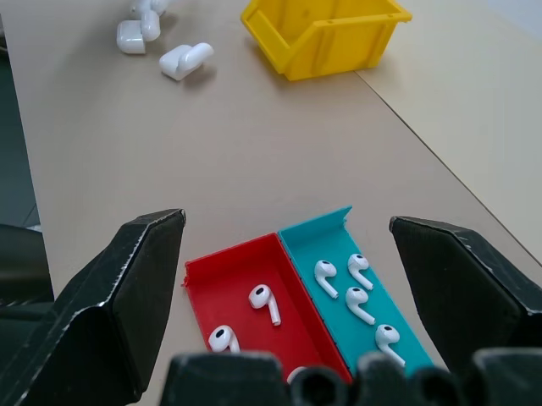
<question>Depth reading at the surface at (43,100)?</question>
<answer>34.1 centimetres</answer>
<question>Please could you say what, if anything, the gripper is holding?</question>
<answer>The gripper doesn't appear to be holding anything, as its jaws are apart with nothing gripped between them.</answer>
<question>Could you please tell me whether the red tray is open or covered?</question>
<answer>The red tray is open, with no lid over it.</answer>
<question>Is the surface at (62,276) nearer the camera than the surface at (218,109) is?</question>
<answer>Yes</answer>
<question>Camera-to-earbuds seen at (262,302) range?</question>
<answer>23.7 centimetres</answer>
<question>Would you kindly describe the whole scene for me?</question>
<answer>A black gripper is positioned over a pale tabletop, with a red tray and a teal tray side by side below it, each containing white earbuds. Farther away there is a yellow plastic bin, and a few more white, rounded pieces lie on the table near the top left.</answer>
